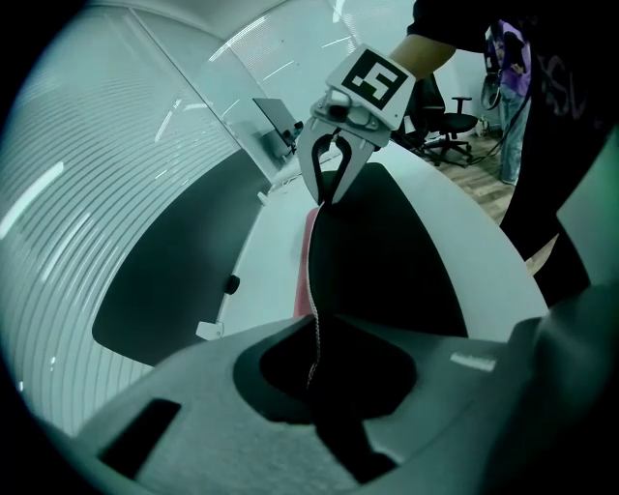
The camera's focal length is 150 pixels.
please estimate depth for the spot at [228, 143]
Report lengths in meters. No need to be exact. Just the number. 0.54
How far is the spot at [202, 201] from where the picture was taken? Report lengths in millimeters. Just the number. 342
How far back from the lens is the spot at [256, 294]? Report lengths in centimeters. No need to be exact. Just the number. 30
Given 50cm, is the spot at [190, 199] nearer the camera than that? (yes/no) yes
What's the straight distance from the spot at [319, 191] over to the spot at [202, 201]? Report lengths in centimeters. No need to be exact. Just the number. 36
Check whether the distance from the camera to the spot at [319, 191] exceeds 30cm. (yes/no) no
